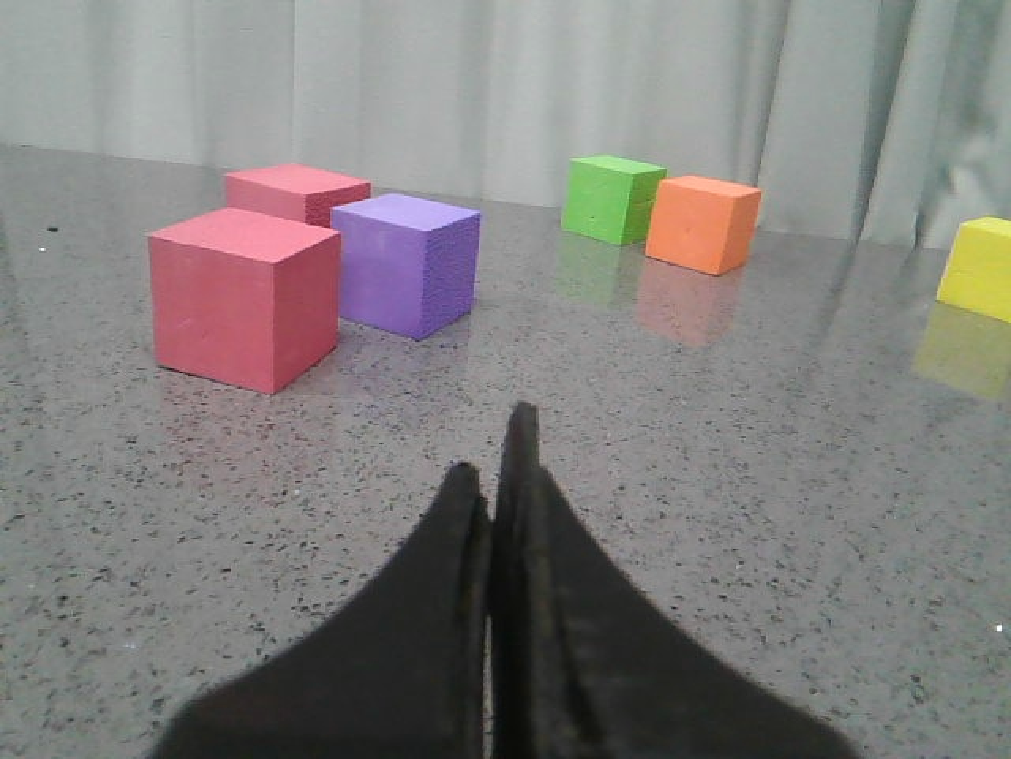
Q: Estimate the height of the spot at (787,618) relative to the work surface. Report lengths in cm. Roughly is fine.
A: Its height is 0 cm.
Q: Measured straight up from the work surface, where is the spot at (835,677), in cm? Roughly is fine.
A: Its height is 0 cm.
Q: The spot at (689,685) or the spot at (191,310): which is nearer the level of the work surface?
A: It's the spot at (191,310).
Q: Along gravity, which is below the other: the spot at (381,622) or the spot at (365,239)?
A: The spot at (365,239) is lower.
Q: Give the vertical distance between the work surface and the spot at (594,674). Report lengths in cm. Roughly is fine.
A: Its height is 11 cm.
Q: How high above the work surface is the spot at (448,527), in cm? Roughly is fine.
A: It's 10 cm up.
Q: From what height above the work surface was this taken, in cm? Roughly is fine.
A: It's 16 cm up.
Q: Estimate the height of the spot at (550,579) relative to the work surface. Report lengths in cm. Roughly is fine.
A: It's 11 cm up.
